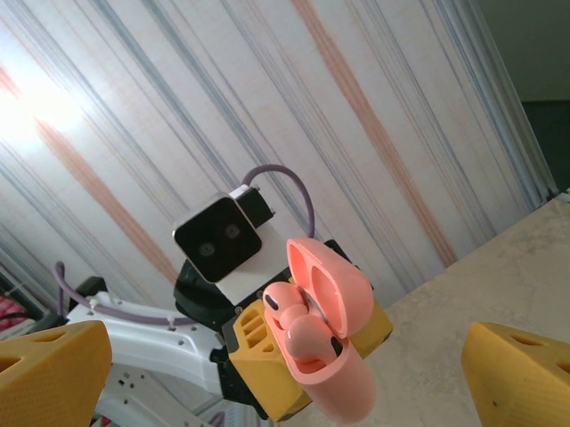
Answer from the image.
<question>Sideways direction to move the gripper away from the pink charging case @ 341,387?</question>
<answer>left</answer>
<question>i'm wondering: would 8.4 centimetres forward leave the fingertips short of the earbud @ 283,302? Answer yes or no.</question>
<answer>No</answer>
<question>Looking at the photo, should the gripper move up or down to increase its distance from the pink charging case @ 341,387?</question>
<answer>up</answer>
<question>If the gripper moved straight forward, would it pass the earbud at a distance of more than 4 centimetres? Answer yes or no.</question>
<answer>No</answer>
